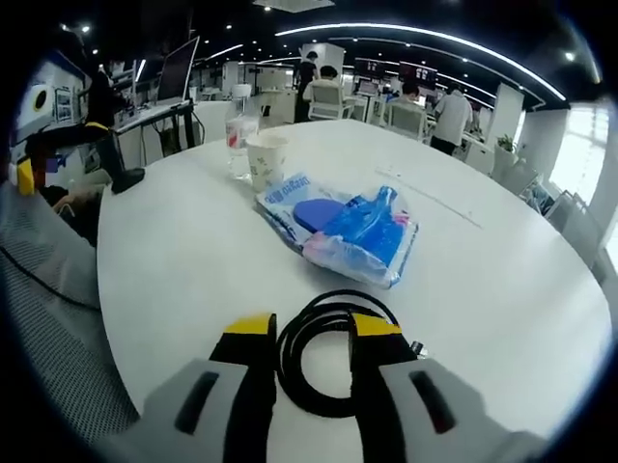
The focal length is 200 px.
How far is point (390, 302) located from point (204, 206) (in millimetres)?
297

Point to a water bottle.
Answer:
(239, 131)

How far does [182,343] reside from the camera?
0.14m

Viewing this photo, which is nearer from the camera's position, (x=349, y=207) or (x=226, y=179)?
(x=349, y=207)

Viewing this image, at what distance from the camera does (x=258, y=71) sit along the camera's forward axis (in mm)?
4732

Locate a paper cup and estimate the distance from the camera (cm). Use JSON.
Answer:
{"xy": [266, 159], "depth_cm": 29.4}

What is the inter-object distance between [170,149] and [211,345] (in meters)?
2.07

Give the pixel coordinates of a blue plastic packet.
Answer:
[343,227]

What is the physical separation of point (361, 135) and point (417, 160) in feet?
0.85

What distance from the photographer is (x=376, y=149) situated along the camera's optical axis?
612 millimetres

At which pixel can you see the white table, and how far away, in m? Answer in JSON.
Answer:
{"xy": [184, 259], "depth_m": 0.211}

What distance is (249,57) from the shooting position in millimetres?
4379

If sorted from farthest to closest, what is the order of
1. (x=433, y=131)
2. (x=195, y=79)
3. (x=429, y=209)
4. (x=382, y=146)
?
(x=195, y=79)
(x=433, y=131)
(x=382, y=146)
(x=429, y=209)

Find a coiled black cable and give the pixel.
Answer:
(329, 351)

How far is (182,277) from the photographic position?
19.2 centimetres

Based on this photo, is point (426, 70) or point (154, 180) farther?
point (426, 70)

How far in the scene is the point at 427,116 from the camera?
6.350 feet

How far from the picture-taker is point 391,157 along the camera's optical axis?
565 millimetres

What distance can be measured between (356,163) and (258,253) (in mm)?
356

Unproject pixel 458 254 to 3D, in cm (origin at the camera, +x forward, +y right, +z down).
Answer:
(26.2, 22.9, 4.2)

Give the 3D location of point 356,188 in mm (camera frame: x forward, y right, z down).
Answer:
(380, 84, -75)

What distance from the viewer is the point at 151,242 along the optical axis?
222 millimetres
